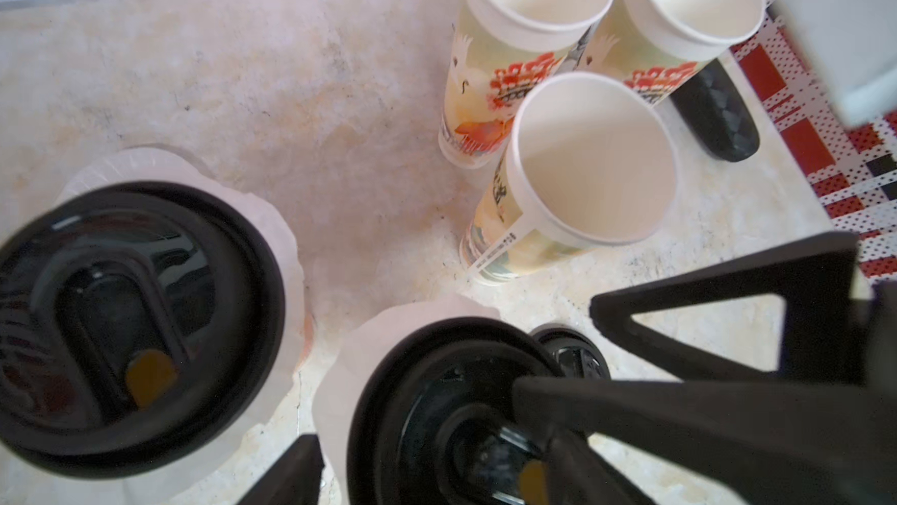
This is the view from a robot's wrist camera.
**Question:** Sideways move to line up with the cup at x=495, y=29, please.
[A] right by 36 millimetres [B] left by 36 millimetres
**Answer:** A

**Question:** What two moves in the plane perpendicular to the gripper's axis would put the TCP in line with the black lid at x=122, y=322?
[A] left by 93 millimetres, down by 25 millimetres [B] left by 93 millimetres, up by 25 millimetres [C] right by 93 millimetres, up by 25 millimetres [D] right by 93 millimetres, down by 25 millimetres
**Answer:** B

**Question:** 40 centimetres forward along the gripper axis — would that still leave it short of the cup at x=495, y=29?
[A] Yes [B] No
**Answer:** B

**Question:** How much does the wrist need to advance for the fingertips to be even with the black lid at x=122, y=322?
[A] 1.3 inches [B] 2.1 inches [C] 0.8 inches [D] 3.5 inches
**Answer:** C

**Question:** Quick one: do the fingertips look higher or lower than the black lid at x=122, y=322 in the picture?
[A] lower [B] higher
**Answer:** A

